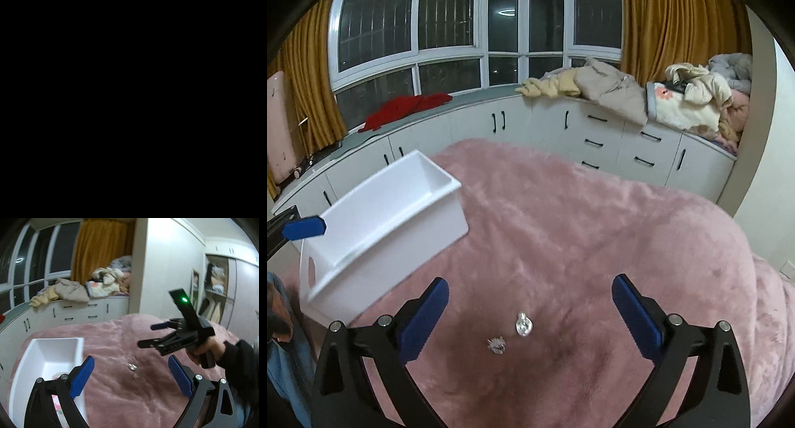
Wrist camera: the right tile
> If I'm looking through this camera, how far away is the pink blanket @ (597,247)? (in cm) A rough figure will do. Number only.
27
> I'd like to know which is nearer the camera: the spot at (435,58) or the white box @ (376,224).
white box @ (376,224)
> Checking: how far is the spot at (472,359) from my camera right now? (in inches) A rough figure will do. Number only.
7
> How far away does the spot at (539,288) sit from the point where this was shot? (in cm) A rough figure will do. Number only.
24
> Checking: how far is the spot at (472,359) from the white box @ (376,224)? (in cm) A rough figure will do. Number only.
31
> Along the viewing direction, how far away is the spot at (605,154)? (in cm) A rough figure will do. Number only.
122
